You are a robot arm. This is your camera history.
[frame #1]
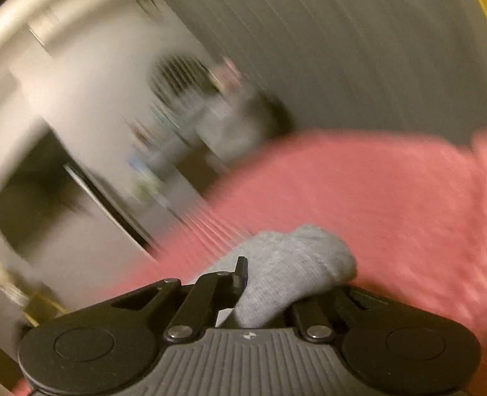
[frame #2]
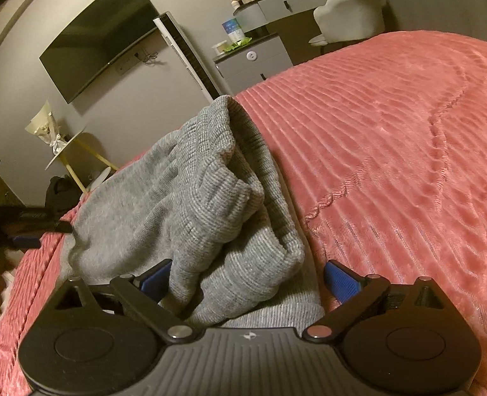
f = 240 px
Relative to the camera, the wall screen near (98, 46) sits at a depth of 1.2 metres.
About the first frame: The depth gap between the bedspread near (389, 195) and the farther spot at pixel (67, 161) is 1.2 metres.
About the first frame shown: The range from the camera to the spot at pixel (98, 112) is 1.4 metres.
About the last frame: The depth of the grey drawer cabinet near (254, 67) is 1.2 metres.
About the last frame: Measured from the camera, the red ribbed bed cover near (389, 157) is 0.2 metres away.
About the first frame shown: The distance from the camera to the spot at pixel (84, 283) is 1.6 metres.
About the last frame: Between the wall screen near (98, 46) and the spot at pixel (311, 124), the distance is 1.8 metres.
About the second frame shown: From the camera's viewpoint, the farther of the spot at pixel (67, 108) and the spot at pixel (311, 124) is the spot at pixel (67, 108).
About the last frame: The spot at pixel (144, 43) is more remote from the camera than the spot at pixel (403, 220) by 1.2 metres.
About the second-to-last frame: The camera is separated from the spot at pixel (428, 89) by 0.6 metres.
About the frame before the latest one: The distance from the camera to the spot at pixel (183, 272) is 0.4 metres.
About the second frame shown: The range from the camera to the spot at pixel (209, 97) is 1.5 metres.
